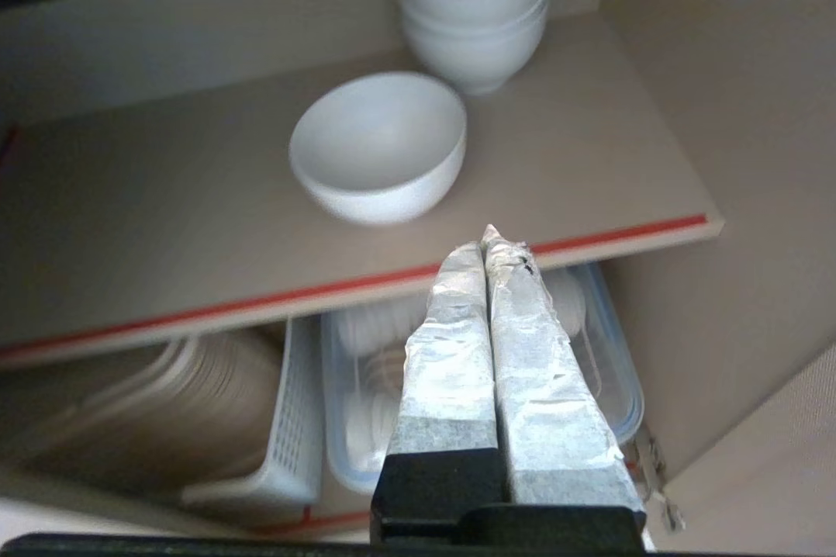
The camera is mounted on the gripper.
Operator: What's the minimum gripper opening that fits around the dish, in centimetres?
Robot: 11.8
Operator: If you measured from the camera, would the dish or the white basket be closer?
Robot: dish
